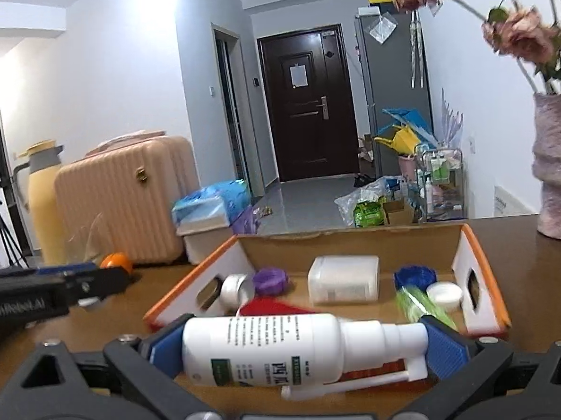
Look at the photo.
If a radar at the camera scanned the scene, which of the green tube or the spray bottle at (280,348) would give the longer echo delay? The green tube
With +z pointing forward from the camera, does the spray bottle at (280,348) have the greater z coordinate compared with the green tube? No
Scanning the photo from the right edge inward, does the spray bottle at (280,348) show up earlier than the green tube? No
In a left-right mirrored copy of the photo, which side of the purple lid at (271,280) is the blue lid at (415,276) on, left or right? Left
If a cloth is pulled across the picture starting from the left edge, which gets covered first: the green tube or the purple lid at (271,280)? The purple lid
